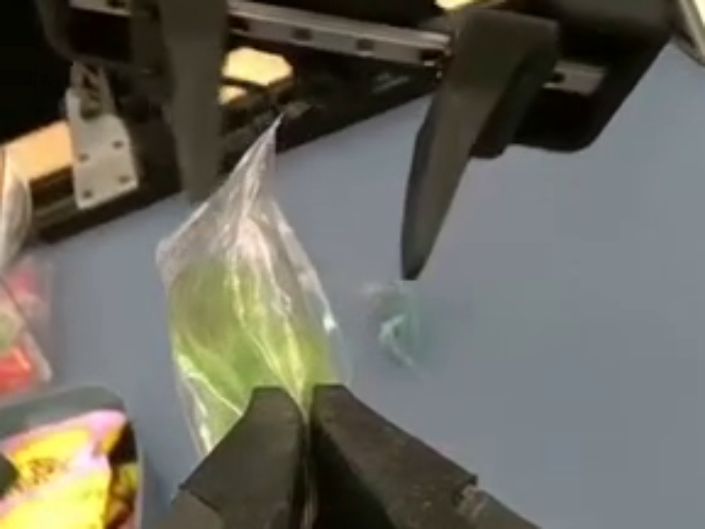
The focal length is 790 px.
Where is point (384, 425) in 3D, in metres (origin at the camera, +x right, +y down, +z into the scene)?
(0.003, 0.018, 0.091)

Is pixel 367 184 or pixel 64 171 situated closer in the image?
pixel 367 184

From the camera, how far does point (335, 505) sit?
0.294 feet

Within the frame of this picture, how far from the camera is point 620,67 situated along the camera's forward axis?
0.25 meters

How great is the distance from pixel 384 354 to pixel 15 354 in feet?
0.76

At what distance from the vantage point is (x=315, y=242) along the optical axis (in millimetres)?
528

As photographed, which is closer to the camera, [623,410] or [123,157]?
[623,410]

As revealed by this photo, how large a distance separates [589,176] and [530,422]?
0.608 ft

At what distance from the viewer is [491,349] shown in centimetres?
43.8

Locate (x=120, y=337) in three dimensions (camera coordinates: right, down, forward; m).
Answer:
(-0.153, 0.048, 0.505)

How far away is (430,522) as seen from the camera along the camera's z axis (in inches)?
2.68

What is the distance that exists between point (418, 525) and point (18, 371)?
46.2cm

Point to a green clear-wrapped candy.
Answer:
(240, 313)

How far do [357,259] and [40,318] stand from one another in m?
0.22

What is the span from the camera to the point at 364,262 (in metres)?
0.51

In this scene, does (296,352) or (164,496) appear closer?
(296,352)

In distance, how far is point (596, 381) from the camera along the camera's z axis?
1.347 ft

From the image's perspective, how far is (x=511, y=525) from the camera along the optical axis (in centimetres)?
6.8
